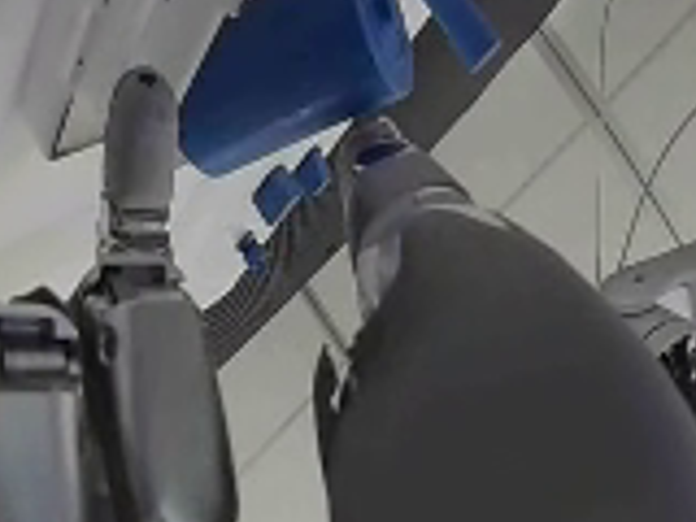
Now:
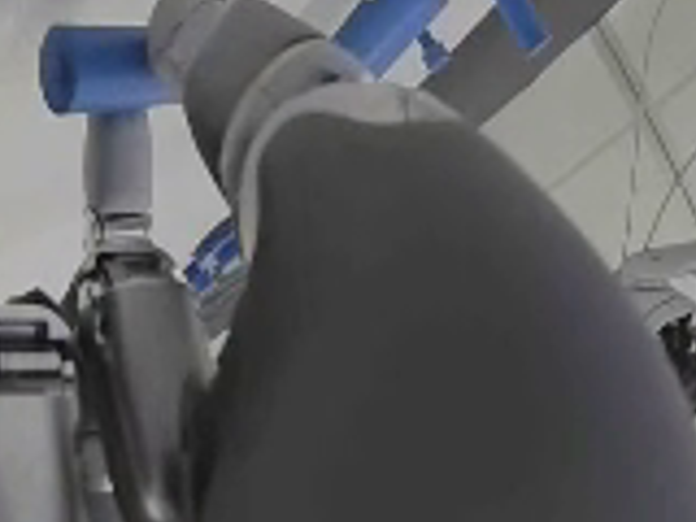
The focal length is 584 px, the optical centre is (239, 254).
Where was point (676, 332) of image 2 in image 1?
[675, 360]
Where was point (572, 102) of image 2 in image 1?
[518, 116]
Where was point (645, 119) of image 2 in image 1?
[599, 118]
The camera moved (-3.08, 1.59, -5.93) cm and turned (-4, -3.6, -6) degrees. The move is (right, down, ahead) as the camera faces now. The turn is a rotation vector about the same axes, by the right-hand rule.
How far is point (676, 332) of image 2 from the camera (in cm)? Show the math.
Match in image 1: (675, 360)
Lens distortion: too large to triangulate
Depth by eye ~ 33.2 cm
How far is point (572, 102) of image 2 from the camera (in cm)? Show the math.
Match in image 1: (518, 116)
Lens distortion: too large to triangulate
Depth by eye ~ 125.5 cm
